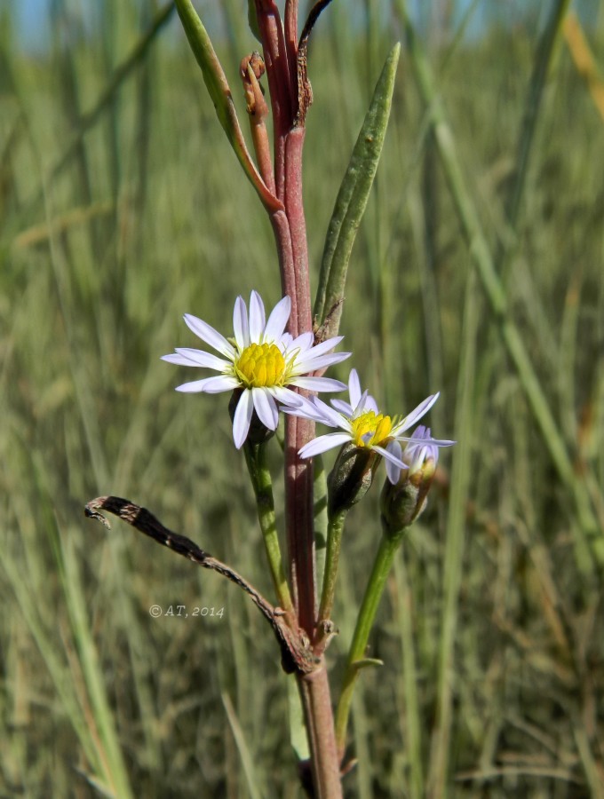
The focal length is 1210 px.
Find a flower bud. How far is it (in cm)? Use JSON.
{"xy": [409, 484], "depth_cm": 12.6}
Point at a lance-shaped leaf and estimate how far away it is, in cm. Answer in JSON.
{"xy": [354, 201], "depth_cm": 12.3}
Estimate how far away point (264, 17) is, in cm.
11.5
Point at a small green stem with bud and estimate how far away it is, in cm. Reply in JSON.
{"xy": [364, 628], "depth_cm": 12.6}
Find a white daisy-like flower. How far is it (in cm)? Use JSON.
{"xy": [258, 362], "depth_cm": 12.0}
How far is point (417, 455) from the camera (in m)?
0.127
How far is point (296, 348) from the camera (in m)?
0.120
